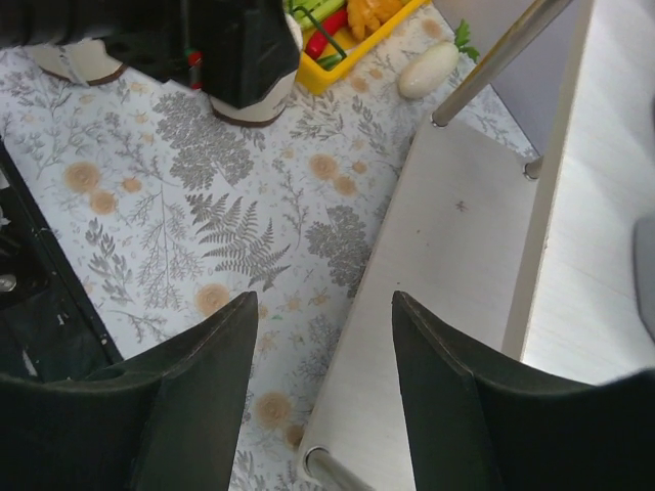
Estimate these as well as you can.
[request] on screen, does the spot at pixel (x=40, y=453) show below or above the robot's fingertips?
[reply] below
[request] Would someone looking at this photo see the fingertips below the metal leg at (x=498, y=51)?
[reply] yes
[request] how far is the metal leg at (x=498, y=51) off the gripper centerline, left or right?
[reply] 18.6 cm to the right
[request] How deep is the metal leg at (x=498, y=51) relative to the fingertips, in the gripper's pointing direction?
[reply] 36.4 cm
